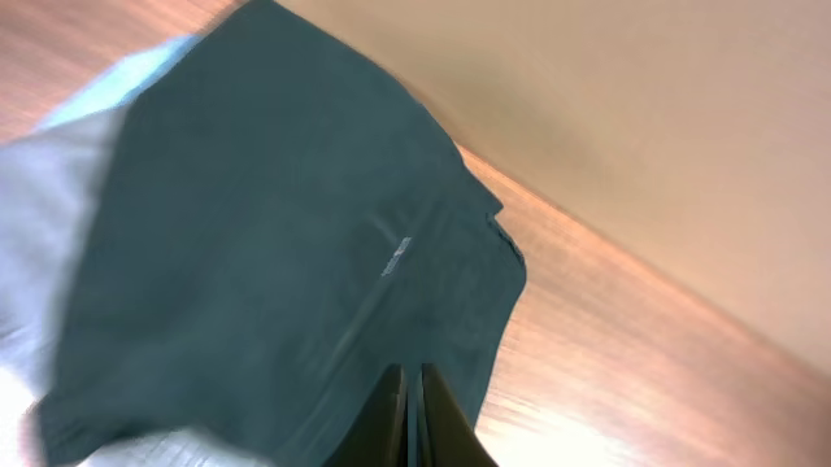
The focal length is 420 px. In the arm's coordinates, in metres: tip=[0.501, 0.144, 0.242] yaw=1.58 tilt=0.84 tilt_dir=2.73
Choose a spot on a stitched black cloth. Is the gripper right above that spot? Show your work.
Stitched black cloth: at (301, 260)
Going straight down, the gripper lands at: (298, 370)
Offset right in the image ≈ -0.004 m
Offset up in the image ≈ 0.057 m
Image right, in the arm's axes = (cos(yaw), sin(yaw)) = (cos(1.58), sin(1.58)) = (-0.009, 1.000)
Image up, in the arm's axes = (-sin(yaw), cos(yaw)) = (-1.000, -0.009)
Move = offset right · image right + offset up · image up = -0.004 · (-0.009, 1.000) + 0.057 · (-1.000, -0.009) = (-0.057, -0.005) m
Target = tip + move = (0.501, 0.144) + (-0.057, -0.005) = (0.444, 0.139) m
Distance to move = √((-0.057)² + (-0.005)²) = 0.057 m
Lined up (within 0.02 m)? 0.057 ≥ 0.02, so no
